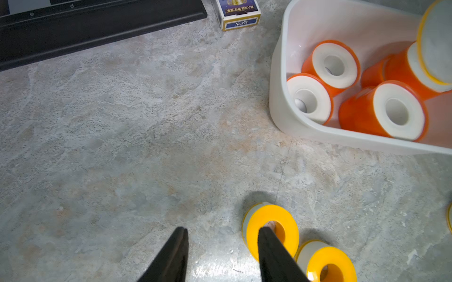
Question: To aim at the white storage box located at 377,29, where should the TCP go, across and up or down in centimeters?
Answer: right 21.0 cm; up 12.1 cm

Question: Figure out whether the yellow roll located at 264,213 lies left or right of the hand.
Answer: right

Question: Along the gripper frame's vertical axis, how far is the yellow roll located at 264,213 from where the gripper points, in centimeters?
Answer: down 5.9 cm

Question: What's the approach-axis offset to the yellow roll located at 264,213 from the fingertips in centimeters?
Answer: 6.4 cm

